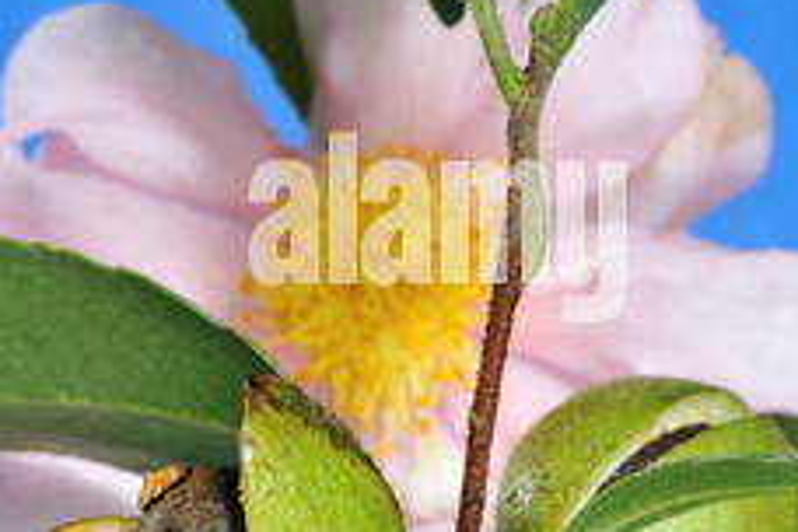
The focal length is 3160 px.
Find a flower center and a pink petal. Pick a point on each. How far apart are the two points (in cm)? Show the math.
Flower center: at (379, 285), depth ~ 25.0 cm
Pink petal: at (733, 323), depth ~ 24.4 cm
Gap across the image ~ 2.8 cm
Depth gap = 25.0 - 24.4 = 0.6 cm
Straight-line distance = sqrt(gap across the image**2 + depth gap**2) = sqrt(2.8**2 + 0.6**2) = 2.9 cm
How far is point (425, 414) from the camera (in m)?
0.252
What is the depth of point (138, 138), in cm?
24.3
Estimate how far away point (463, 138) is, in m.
0.249
